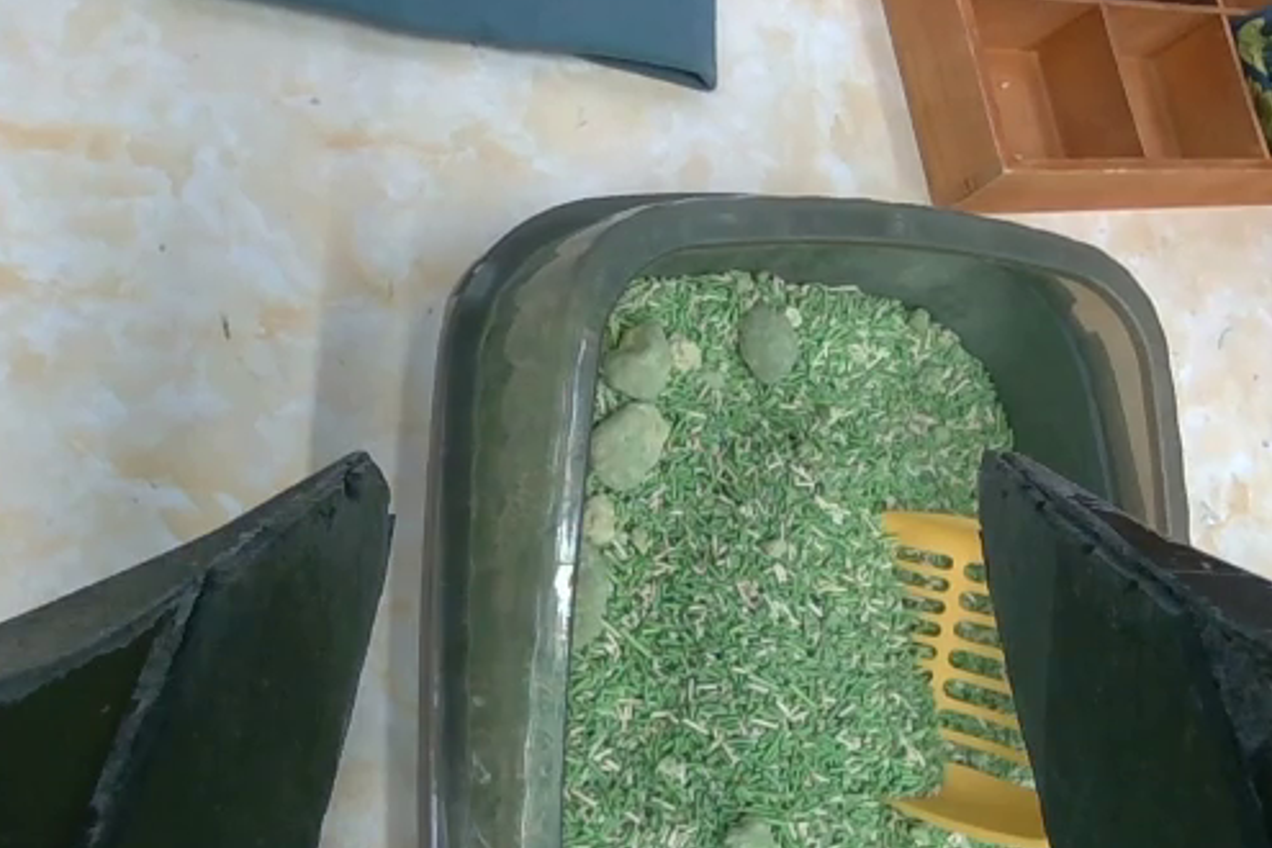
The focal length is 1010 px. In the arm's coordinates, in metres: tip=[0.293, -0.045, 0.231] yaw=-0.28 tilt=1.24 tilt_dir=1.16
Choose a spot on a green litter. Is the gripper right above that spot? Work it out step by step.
Green litter: at (754, 710)
Where the gripper would land: (524, 575)
Offset right in the image ≈ 0.091 m
Offset up in the image ≈ -0.031 m
Image right, in the arm's axes = (cos(yaw), sin(yaw)) = (cos(-0.28), sin(-0.28)) = (0.961, -0.276)
Image up, in the arm's axes = (-sin(yaw), cos(yaw)) = (0.276, 0.961)
Move = offset right * image right + offset up * image up = 0.091 * (0.961, -0.276) + (-0.031) * (0.276, 0.961) = (0.079, -0.055) m
Goal = tip + move = (0.293, -0.045) + (0.079, -0.055) = (0.372, -0.100) m
Distance to move = sqrt(0.079^2 + (-0.055)^2) = 0.096 m
Lined up (within 0.02 m)? 0.096 >= 0.02, so no
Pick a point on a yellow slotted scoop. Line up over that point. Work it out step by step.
Yellow slotted scoop: at (982, 805)
Where the gripper would land: (524, 575)
Offset right in the image ≈ 0.182 m
Offset up in the image ≈ -0.063 m
Image right, in the arm's axes = (cos(yaw), sin(yaw)) = (cos(-0.28), sin(-0.28)) = (0.961, -0.276)
Image up, in the arm's axes = (-sin(yaw), cos(yaw)) = (0.276, 0.961)
Move = offset right * image right + offset up * image up = 0.182 * (0.961, -0.276) + (-0.063) * (0.276, 0.961) = (0.158, -0.111) m
Goal = tip + move = (0.293, -0.045) + (0.158, -0.111) = (0.451, -0.156) m
Distance to move = sqrt(0.158^2 + (-0.111)^2) = 0.193 m
Lined up before the move (within 0.02 m)? 0.193 >= 0.02, so no
